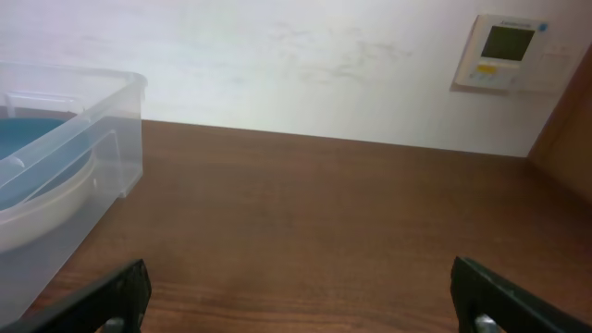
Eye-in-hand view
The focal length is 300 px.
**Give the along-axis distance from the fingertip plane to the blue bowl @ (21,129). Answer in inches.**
11.0 inches

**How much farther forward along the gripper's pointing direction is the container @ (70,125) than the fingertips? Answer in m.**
0.167 meters

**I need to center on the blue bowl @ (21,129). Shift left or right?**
left

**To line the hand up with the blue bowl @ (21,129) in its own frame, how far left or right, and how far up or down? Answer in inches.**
13.3 inches left / 1.6 inches down

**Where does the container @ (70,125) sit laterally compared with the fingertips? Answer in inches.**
7.4 inches left

